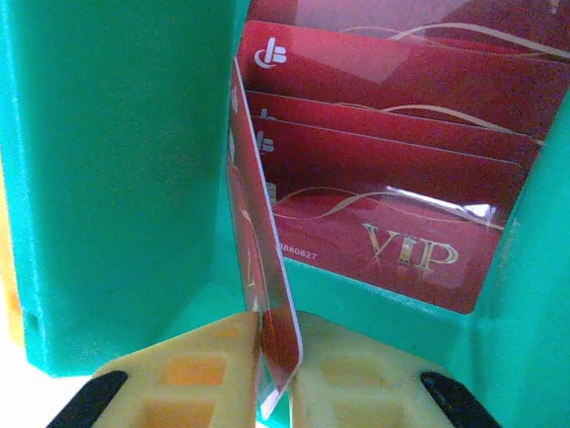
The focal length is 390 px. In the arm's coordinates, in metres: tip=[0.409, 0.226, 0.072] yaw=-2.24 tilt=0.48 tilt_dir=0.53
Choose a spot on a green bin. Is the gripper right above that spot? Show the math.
Green bin: at (112, 152)
Where the gripper would land: (331, 253)
Gap right in the image ≈ -0.044 m
Gap up in the image ≈ 0.039 m
Image right, in the arm's axes = (cos(yaw), sin(yaw)) = (cos(-2.24), sin(-2.24)) = (-0.620, -0.784)
Image up, in the arm's axes = (-sin(yaw), cos(yaw)) = (0.784, -0.620)
Move = gap right × image right + gap up × image up = -0.044 × (-0.620, -0.784) + 0.039 × (0.784, -0.620) = (0.058, 0.010) m
New position = tip + move = (0.409, 0.226) + (0.058, 0.010) = (0.467, 0.236) m
Length of the move = √(0.058² + 0.010²) = 0.059 m
Lined up (within 0.02 m)? 0.059 ≥ 0.02, so no
